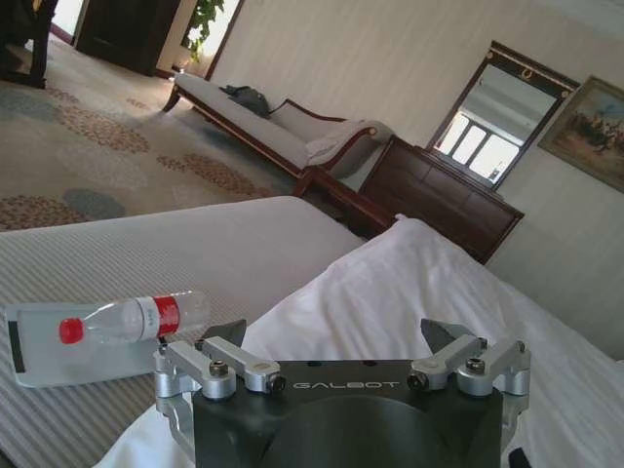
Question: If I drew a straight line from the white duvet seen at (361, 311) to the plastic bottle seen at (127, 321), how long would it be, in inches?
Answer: 13.8 in

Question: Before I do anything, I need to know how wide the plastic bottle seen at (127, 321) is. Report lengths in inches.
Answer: 2.3 in

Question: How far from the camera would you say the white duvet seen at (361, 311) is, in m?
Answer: 0.634 m

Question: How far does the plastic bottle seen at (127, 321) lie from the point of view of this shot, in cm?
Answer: 51.9 cm

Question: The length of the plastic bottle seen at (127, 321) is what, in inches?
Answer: 8.3 in

